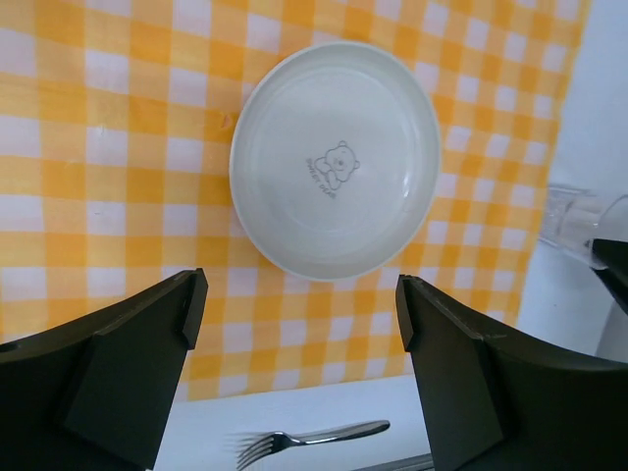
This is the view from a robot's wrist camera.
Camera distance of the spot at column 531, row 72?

40.0 cm

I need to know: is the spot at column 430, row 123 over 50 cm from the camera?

No

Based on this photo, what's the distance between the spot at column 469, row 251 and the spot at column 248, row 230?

26.1 cm

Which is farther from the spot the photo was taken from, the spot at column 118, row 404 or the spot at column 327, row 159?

The spot at column 327, row 159

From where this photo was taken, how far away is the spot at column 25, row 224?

25.7 cm

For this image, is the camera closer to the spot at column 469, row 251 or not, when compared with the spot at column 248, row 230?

No

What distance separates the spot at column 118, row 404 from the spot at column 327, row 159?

27.1 cm

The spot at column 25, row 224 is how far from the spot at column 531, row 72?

47.6 cm

